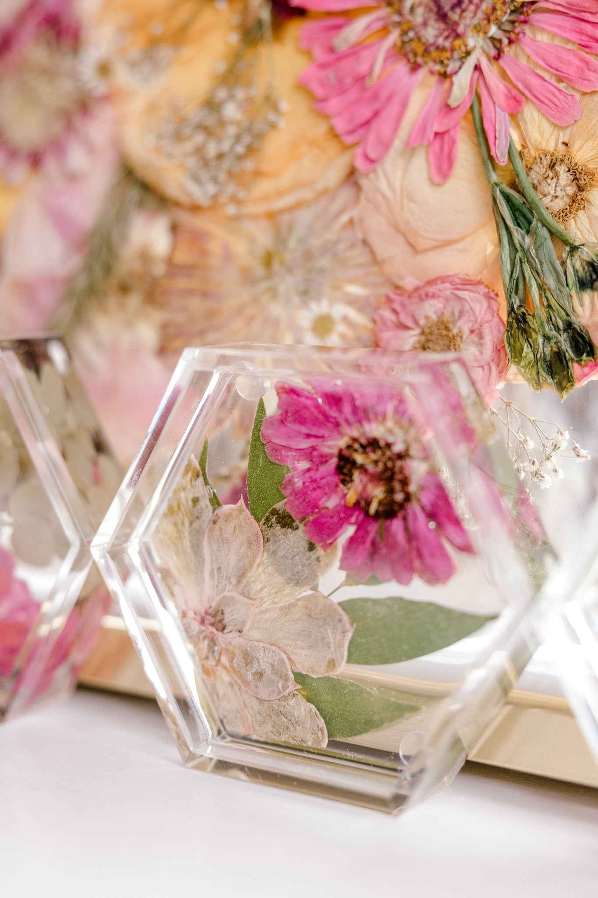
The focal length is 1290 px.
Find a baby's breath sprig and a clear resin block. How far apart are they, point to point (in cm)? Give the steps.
Baby's breath sprig: pixel (535, 445), depth ≈ 30.9 cm
Clear resin block: pixel (325, 568), depth ≈ 28.4 cm
Gap across the image ≈ 5.8 cm
Depth gap = 30.9 − 28.4 = 2.5 cm
Distance = √(gap across the image² + depth gap²) = √(5.8² + 2.5²) = 6.3 cm
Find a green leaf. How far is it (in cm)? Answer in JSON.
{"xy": [403, 628], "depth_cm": 27.9}
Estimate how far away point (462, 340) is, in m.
0.32
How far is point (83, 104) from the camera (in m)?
0.36
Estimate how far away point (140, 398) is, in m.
0.36
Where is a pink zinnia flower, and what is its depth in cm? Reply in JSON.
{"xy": [364, 479], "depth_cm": 27.7}
